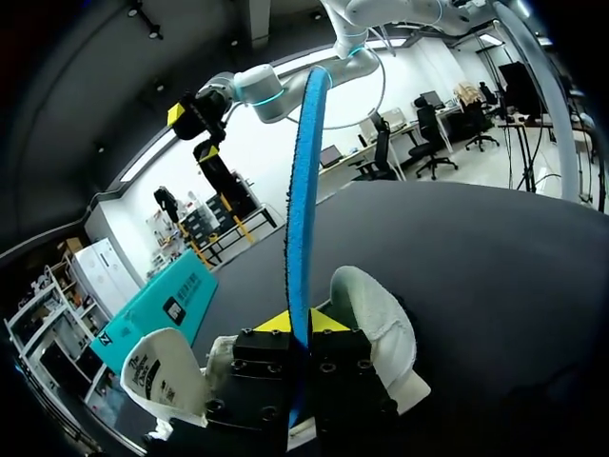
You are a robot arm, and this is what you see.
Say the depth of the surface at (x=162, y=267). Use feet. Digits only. 9.1
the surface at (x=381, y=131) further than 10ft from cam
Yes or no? No.
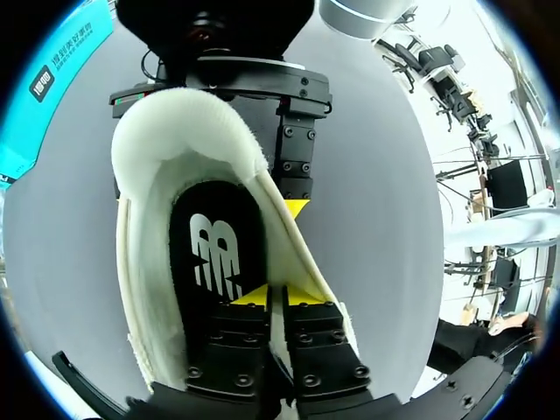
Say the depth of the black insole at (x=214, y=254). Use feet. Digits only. 0.3
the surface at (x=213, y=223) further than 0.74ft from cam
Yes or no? No.
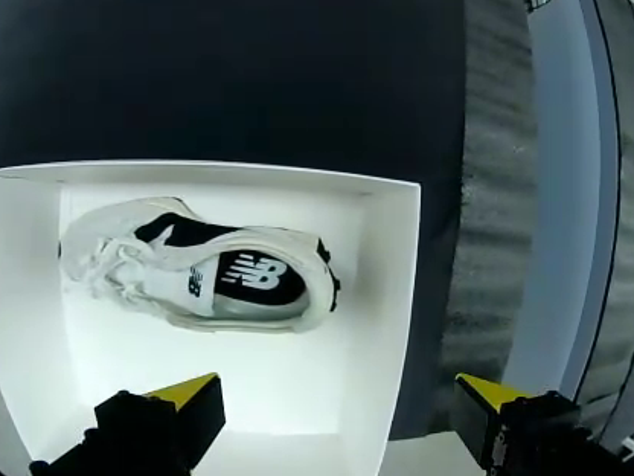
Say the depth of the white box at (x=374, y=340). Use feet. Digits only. 0.9
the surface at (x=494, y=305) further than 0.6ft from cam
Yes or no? Yes.
